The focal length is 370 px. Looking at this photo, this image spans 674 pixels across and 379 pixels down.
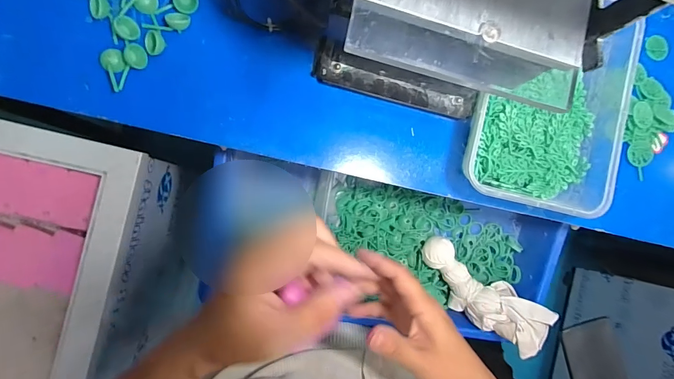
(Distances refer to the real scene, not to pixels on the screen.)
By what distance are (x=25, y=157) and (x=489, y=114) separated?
0.54 m

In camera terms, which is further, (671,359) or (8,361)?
(671,359)

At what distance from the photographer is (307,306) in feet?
0.72

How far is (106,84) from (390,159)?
25.7 cm

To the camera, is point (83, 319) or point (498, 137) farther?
point (83, 319)

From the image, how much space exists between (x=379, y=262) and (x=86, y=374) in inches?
15.27

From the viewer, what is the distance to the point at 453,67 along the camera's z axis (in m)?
0.20

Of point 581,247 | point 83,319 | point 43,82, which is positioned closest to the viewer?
point 43,82

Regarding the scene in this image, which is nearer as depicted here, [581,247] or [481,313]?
[481,313]

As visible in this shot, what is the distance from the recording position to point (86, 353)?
0.45 m

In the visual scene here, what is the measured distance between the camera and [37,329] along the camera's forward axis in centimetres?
48.8

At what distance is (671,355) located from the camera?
0.77 m

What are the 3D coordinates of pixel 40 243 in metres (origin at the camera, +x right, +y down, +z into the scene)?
(-0.368, 0.068, 0.477)

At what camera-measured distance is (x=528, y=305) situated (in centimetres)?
45.7

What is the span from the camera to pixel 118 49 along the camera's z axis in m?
0.32

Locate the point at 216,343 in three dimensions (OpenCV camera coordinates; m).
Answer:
(-0.074, 0.096, 0.229)

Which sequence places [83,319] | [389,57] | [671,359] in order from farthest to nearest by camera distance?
[671,359]
[83,319]
[389,57]

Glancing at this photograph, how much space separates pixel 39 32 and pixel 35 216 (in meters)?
0.26

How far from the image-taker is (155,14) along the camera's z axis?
33.3 centimetres

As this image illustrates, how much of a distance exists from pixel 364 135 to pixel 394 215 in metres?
0.16

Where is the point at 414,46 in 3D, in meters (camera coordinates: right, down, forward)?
(0.041, -0.074, 0.192)

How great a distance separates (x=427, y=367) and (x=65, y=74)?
383mm

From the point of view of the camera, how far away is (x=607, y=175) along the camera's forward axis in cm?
33.3
